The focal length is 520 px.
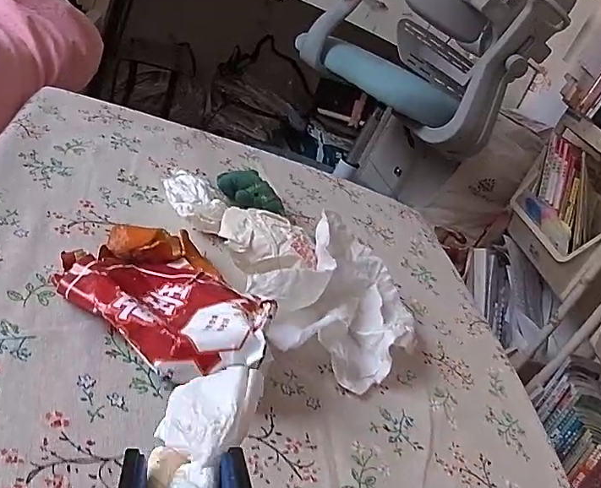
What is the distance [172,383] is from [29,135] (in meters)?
0.28

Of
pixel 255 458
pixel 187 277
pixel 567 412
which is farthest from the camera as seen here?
pixel 567 412

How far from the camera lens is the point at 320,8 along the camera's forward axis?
132.7cm

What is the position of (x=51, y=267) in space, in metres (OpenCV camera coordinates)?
(-0.151, 0.011, 0.294)

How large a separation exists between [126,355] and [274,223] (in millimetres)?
161

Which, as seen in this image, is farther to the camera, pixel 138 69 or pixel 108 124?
pixel 138 69

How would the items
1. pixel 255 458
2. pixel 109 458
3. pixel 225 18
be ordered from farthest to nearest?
pixel 225 18
pixel 255 458
pixel 109 458

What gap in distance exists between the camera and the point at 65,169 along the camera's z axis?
0.39 m

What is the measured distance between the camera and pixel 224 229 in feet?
1.20

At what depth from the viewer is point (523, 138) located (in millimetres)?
1159

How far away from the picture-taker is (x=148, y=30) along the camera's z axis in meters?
1.71

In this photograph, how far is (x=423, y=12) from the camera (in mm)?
905

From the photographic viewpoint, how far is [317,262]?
0.38m

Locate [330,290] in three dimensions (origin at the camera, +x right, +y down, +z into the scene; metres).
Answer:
(0.022, 0.034, 0.382)

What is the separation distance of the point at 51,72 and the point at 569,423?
1065mm

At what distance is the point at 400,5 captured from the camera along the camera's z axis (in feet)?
4.44

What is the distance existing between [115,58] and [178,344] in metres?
1.51

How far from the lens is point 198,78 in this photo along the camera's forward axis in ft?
5.35

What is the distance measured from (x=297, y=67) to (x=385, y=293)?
63.40 inches

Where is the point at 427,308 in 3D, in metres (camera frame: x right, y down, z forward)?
(0.124, 0.058, 0.491)

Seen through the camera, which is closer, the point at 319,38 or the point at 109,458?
the point at 109,458

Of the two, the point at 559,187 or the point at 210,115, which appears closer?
the point at 559,187

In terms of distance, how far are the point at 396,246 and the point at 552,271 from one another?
649 millimetres
